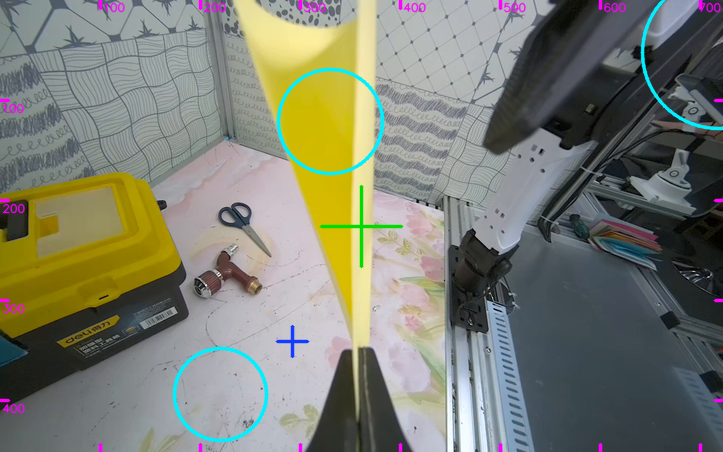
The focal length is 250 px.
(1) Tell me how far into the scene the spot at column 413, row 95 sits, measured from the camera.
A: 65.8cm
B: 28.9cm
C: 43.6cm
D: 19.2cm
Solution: A
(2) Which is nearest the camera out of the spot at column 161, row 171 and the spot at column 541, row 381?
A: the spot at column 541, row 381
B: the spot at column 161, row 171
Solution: A
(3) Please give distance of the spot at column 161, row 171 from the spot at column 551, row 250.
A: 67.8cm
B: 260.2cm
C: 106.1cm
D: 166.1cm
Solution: C
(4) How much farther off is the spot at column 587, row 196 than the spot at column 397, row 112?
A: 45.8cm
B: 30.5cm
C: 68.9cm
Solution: B
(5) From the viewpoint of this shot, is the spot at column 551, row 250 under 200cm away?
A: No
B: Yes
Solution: B
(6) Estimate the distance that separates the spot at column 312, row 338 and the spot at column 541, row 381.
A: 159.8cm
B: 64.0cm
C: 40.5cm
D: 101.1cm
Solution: C
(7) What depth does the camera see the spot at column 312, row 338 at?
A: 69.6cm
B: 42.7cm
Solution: B
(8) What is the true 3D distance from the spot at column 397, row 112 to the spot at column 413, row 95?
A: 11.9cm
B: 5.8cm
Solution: B
